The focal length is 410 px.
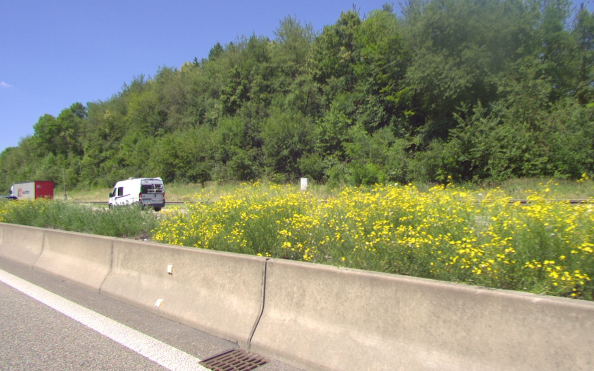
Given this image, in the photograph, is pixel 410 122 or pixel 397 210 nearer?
pixel 397 210

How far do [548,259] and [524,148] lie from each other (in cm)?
2749

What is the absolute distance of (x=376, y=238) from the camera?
12.7ft

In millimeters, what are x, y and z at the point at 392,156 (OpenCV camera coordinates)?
(8090, -2335, 34937)

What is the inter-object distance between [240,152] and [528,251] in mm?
42937

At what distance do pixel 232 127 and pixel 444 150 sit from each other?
28145 millimetres

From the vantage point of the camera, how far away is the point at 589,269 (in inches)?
104

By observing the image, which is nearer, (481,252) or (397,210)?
(481,252)

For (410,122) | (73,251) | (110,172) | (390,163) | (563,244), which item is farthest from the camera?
(110,172)

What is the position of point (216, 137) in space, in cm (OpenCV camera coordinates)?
(-954, -554, 4868)

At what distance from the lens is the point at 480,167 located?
28593 mm

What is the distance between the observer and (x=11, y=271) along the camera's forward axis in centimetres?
857

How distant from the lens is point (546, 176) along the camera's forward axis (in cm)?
2762

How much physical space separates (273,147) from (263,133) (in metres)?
5.63

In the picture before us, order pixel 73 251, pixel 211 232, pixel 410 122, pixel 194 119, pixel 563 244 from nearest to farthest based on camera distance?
pixel 563 244 → pixel 211 232 → pixel 73 251 → pixel 410 122 → pixel 194 119

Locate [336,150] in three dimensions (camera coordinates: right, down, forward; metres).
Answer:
(3.78, -3.26, 39.93)

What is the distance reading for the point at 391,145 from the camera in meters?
38.1

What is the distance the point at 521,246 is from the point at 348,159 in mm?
38080

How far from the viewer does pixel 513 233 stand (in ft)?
10.1

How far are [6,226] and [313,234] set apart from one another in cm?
1028

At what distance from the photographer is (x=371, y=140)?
38427 mm

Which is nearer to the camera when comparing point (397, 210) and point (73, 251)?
point (397, 210)

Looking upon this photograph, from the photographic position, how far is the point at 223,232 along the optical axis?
5.01m
